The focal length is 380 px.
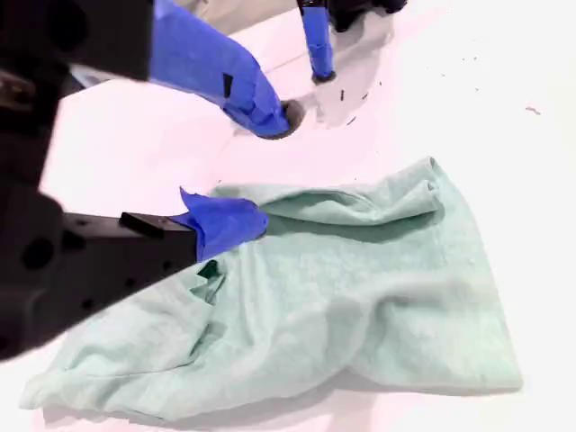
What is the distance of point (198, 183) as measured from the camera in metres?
0.31

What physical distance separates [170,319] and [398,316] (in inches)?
5.13

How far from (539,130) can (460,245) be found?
0.253 ft

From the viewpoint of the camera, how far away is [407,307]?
0.18m

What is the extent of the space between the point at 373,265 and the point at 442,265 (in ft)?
0.11

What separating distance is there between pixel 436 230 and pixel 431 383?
0.247 feet

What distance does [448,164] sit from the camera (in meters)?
0.21

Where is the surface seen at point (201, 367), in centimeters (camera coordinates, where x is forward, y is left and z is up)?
(20.9, 5.7, -9.4)

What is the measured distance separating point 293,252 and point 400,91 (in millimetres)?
134

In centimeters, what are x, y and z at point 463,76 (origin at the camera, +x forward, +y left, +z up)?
(23.5, -9.3, 8.6)

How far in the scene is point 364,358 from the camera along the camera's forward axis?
18.1 centimetres

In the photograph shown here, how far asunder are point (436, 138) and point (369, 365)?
0.460 feet

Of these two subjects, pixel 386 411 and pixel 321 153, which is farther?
pixel 321 153

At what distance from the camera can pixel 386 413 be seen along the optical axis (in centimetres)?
17.5

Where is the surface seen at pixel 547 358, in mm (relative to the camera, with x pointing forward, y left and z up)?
(157, -95, -66)

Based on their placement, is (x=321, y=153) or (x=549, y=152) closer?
(x=549, y=152)

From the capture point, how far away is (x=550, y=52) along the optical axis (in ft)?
0.71

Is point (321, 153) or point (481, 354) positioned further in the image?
point (321, 153)

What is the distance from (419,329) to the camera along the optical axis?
0.571ft

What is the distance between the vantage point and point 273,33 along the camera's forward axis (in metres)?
0.36

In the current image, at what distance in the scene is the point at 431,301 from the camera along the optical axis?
176 millimetres
